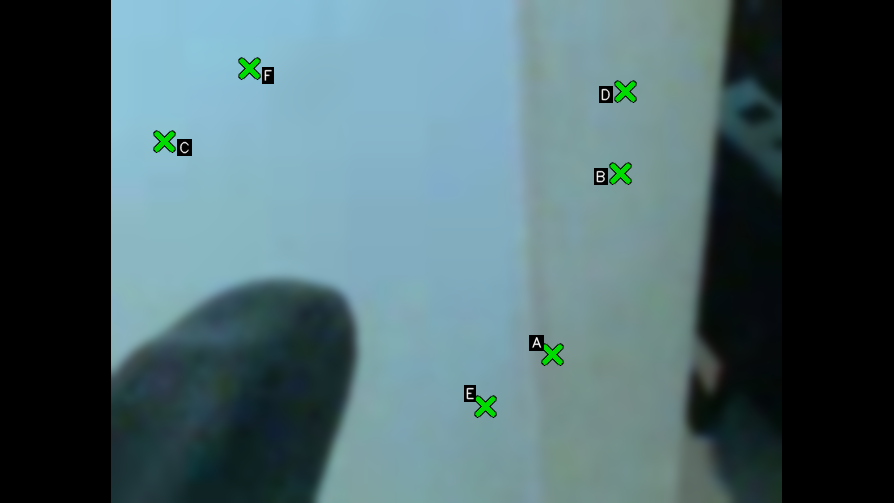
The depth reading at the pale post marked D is 45.6cm.
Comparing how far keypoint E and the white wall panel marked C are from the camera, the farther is keypoint E.
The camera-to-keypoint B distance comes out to 48.9cm.
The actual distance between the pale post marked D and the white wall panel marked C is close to 19.5cm.
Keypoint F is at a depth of 41.0cm.
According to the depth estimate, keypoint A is 57.0cm from the camera.
